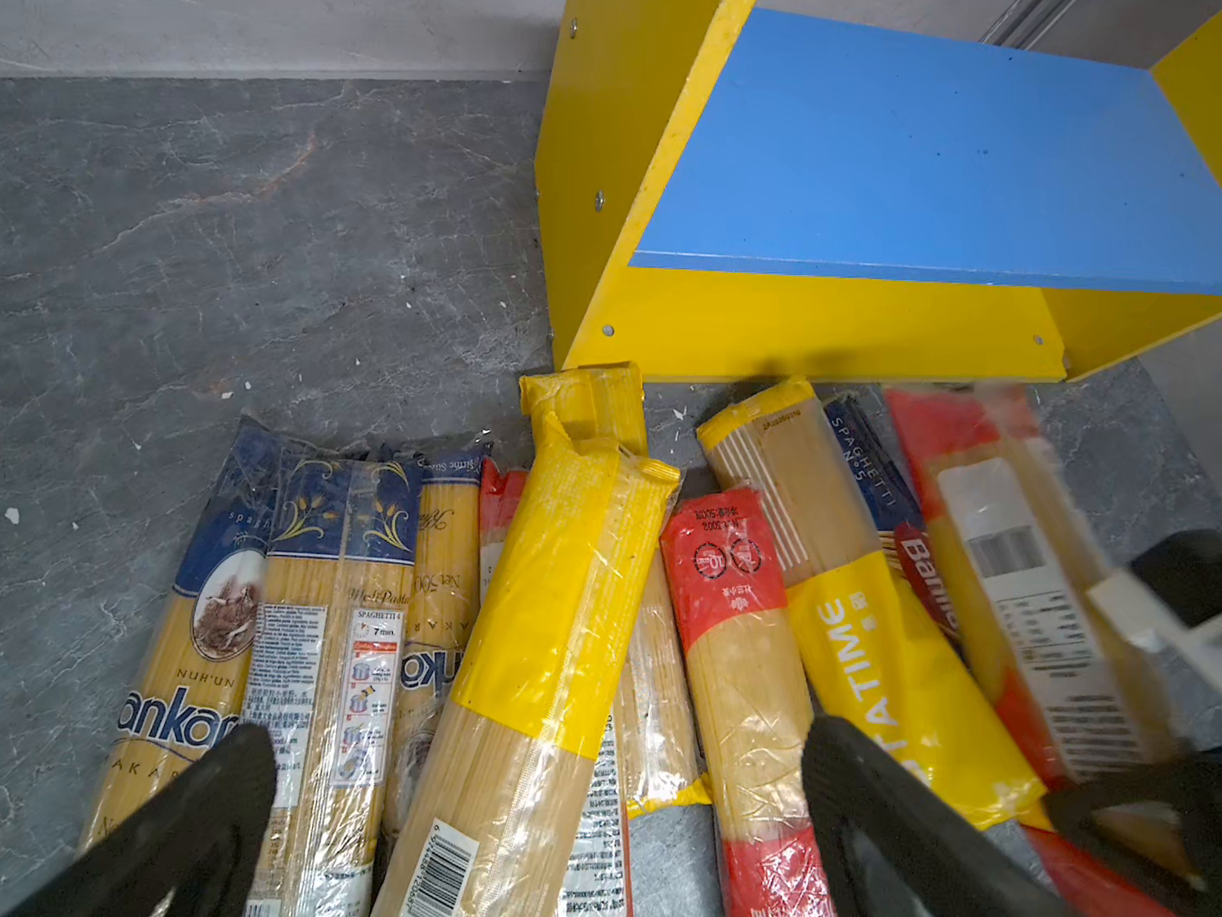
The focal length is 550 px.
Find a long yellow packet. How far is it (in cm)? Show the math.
Pixel: (882, 664)
Opposite edges: (801, 653), (911, 589)
Size in pixels = sqrt((911 - 801)^2 + (653 - 589)^2) = 127 px
True size: about 7.6 cm
Depth = focal length * true size / size in pixels = 550 * 7.6 / 127 = 32.9 cm
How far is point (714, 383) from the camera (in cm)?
44.5
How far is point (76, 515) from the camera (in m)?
0.327
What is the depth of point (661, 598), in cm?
35.0
